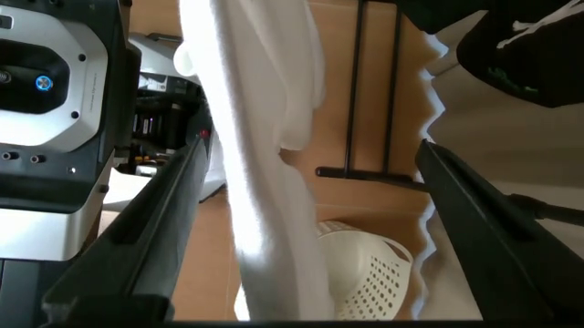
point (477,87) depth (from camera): 101.7 cm
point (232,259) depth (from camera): 122.3 cm
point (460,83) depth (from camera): 110.5 cm
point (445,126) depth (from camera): 117.9 cm
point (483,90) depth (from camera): 99.5 cm
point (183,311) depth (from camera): 121.9 cm
